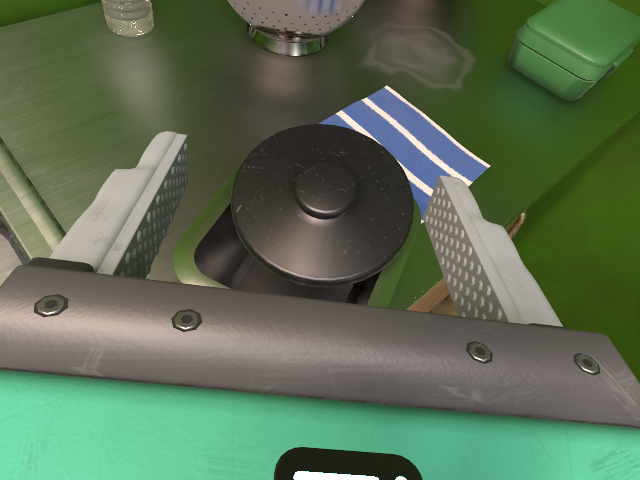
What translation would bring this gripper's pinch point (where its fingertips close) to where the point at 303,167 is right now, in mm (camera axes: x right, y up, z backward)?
(-11, 35, -184)

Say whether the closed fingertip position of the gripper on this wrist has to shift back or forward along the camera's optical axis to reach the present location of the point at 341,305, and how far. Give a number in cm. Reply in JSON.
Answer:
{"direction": "back", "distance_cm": 8.3}

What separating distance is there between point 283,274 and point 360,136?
0.141m

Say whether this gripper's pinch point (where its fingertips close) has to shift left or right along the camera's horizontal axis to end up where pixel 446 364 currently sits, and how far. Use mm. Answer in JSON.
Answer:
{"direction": "right", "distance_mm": 24}

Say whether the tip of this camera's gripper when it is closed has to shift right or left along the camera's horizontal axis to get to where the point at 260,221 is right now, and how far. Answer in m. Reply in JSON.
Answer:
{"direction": "left", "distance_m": 0.043}

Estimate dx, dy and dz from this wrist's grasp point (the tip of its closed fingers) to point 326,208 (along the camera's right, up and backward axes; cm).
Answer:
(0.7, 0.1, -16.7)

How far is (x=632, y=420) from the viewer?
0.237 feet

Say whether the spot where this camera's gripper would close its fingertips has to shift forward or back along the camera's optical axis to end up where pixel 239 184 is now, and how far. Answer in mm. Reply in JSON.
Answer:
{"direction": "forward", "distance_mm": 187}

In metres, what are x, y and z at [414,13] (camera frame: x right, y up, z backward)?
(0.163, 0.390, -0.758)

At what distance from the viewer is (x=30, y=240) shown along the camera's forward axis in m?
0.418

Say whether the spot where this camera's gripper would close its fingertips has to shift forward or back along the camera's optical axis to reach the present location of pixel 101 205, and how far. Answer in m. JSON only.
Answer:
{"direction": "back", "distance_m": 0.052}

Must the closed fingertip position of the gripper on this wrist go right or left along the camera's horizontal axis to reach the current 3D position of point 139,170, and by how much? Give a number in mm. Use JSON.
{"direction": "left", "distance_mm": 49}

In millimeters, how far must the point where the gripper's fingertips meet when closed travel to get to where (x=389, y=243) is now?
185

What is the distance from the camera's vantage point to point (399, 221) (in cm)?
34.6

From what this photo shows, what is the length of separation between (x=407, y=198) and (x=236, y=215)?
0.137 meters

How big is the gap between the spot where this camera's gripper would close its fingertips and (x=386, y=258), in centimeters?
18.1

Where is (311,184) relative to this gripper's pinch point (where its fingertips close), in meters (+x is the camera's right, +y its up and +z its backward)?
(-0.004, 0.020, -0.175)

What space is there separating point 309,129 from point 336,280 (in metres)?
0.138

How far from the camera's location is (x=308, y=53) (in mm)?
645

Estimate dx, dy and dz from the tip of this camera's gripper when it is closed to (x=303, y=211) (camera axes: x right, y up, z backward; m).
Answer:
(-0.010, -0.001, -0.176)
